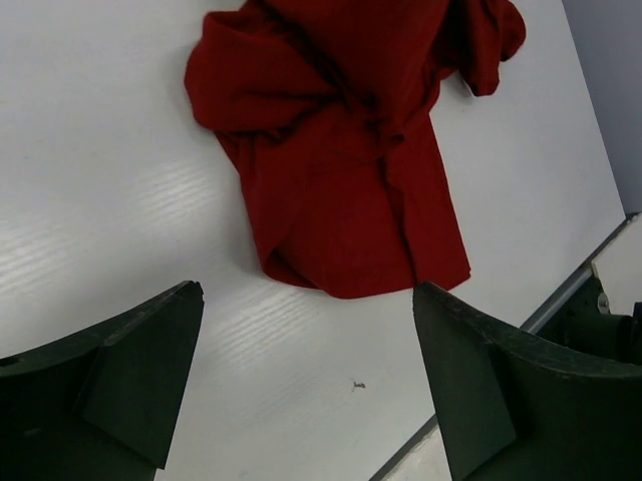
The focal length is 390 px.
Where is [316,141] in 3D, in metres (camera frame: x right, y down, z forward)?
(-0.005, -0.071, 0.265)

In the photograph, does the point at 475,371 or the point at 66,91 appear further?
the point at 66,91

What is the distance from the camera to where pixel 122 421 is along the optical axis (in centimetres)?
9.2

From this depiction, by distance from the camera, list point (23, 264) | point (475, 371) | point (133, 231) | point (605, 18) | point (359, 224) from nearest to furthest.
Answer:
1. point (475, 371)
2. point (23, 264)
3. point (133, 231)
4. point (359, 224)
5. point (605, 18)

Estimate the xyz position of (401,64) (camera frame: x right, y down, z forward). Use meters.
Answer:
(0.056, -0.132, 0.283)

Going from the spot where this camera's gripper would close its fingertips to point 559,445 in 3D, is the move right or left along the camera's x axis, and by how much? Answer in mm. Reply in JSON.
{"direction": "right", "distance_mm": 43}

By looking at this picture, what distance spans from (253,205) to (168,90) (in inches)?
3.57

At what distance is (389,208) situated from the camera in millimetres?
332

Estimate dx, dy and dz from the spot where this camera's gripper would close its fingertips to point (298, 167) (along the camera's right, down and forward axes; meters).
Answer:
(-0.011, -0.067, 0.106)

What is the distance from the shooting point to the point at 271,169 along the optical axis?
25.1 cm

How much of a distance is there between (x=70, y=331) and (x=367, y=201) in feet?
0.718

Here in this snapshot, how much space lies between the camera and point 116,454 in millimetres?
89

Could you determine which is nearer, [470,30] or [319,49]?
[319,49]

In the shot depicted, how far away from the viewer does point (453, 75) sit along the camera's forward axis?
0.400 metres

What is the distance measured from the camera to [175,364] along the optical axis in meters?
0.123

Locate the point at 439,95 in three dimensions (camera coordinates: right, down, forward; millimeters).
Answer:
(114, -148, 384)

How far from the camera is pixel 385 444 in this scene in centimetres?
31.9

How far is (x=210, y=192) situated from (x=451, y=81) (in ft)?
0.924

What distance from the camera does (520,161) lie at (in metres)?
0.451

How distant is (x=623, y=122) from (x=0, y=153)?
743 mm

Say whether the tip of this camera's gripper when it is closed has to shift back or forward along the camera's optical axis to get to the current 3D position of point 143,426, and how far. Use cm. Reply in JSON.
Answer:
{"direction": "back", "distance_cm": 4.7}

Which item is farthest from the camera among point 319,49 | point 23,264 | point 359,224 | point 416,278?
point 416,278

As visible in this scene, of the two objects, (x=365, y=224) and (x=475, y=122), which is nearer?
(x=365, y=224)

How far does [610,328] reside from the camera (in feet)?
1.364

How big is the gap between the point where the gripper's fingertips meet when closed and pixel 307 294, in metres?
0.142

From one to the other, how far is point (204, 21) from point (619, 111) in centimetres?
63.2

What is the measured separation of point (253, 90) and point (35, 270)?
0.157m
